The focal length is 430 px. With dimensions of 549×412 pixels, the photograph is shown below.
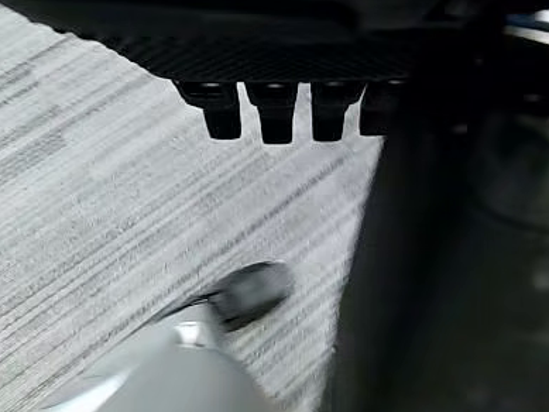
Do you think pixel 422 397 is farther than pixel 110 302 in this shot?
No

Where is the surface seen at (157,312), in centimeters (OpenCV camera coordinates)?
(-15.5, 14.2, 59.4)

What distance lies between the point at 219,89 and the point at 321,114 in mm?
40

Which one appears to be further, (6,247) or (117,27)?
(6,247)

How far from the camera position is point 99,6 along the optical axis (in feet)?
0.180

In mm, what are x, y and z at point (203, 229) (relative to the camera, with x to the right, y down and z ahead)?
(-99, 32, 621)

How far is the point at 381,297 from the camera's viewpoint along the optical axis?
0.060 metres

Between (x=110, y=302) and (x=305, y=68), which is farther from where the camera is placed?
(x=110, y=302)

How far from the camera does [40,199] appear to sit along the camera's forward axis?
629 mm

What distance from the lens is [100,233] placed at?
61.9cm

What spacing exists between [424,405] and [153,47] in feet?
0.228

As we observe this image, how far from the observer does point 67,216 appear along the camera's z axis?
624mm

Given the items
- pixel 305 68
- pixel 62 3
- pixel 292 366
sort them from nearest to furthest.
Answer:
pixel 62 3 < pixel 305 68 < pixel 292 366

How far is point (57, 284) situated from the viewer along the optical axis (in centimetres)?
60.1

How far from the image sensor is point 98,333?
0.586m

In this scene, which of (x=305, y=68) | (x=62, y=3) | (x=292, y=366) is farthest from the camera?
(x=292, y=366)

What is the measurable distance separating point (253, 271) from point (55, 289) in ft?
0.859

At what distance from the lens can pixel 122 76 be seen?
2.225 feet

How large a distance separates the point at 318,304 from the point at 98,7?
0.573m

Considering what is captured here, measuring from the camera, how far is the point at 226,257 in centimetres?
61.2

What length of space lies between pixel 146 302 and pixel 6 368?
7.18 inches

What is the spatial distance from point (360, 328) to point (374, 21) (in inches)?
1.74

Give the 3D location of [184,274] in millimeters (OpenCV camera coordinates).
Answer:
(-123, 93, 606)
